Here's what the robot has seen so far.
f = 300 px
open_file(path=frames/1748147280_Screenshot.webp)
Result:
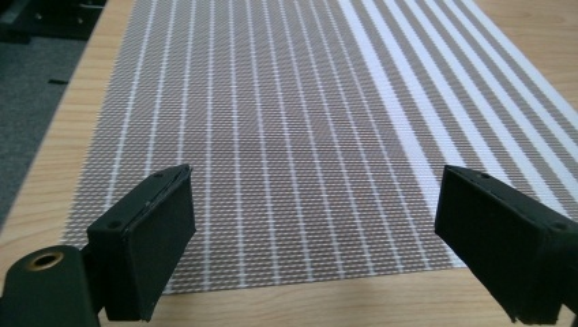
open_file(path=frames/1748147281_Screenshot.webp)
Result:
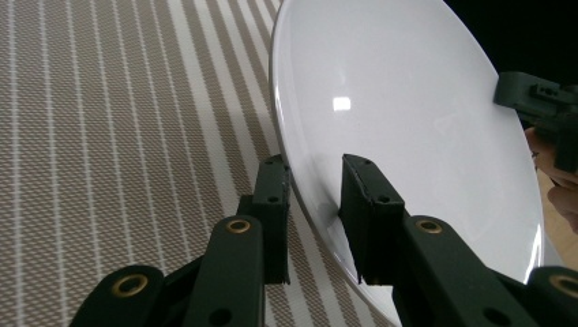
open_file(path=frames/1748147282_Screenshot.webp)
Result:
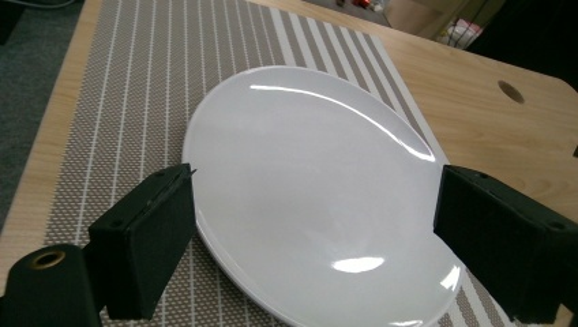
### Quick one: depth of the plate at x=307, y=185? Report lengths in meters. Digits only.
0.203

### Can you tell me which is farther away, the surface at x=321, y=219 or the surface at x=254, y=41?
surface at x=254, y=41

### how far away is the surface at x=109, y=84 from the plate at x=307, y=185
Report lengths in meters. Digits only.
0.145

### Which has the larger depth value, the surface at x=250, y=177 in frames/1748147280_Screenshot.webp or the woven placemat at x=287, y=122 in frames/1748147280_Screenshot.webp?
woven placemat at x=287, y=122 in frames/1748147280_Screenshot.webp

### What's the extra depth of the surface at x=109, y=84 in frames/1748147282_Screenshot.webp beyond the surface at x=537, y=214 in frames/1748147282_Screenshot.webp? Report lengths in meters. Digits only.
0.125

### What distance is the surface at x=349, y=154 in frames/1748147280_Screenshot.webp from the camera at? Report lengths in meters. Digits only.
0.152

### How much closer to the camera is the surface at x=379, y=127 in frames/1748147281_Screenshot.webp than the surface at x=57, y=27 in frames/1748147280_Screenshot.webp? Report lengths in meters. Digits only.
0.896

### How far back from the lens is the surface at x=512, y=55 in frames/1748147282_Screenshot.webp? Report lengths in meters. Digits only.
1.223

